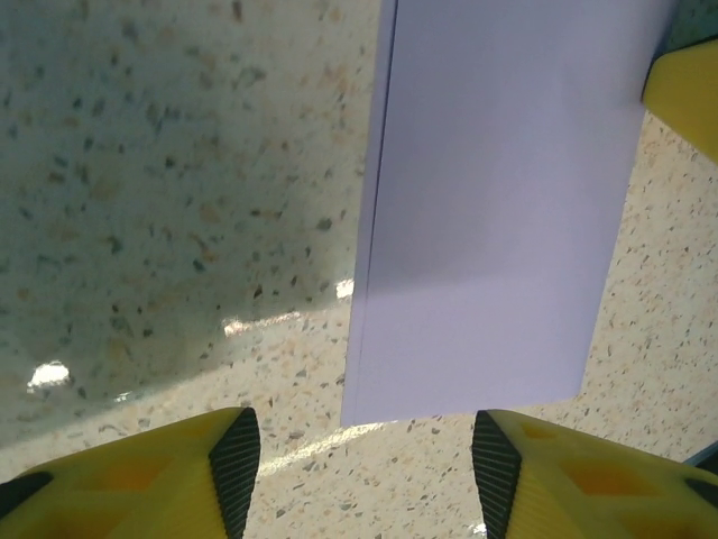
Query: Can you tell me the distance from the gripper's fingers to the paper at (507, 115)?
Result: 3.6 inches away.
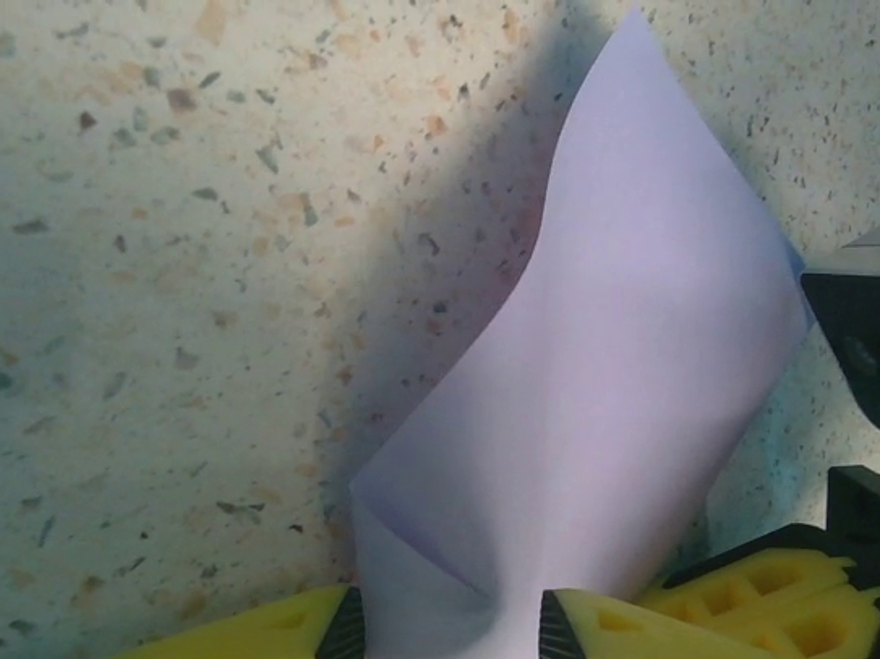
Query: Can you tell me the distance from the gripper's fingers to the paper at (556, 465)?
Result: 1.7 inches away.
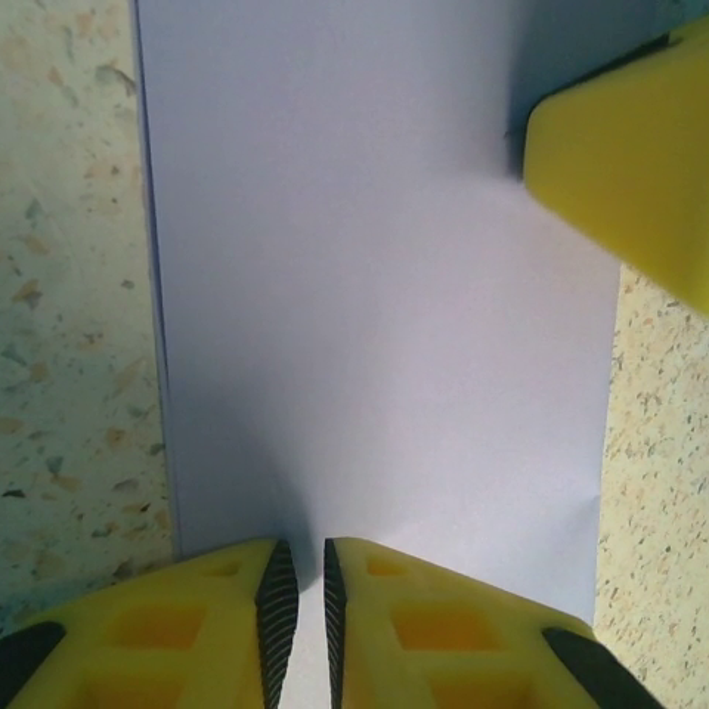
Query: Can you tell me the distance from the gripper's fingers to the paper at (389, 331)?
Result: 1.6 inches away.
